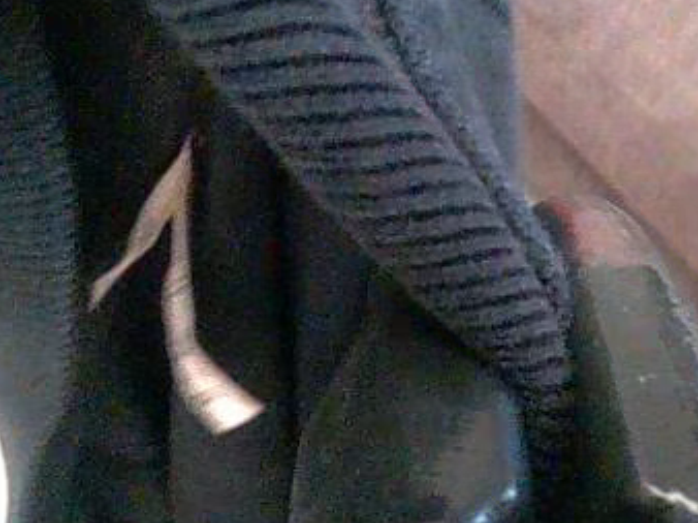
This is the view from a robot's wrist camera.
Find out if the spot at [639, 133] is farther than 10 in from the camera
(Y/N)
Y
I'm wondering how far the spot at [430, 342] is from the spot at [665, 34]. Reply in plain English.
About 24.5 in apart.
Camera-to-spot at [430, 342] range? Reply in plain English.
2.4 in, roughly.
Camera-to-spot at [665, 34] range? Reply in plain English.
Around 24.1 in.
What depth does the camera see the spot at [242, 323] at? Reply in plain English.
The depth is 4.4 in.
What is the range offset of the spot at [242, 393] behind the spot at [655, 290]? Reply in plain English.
1.9 in more distance.
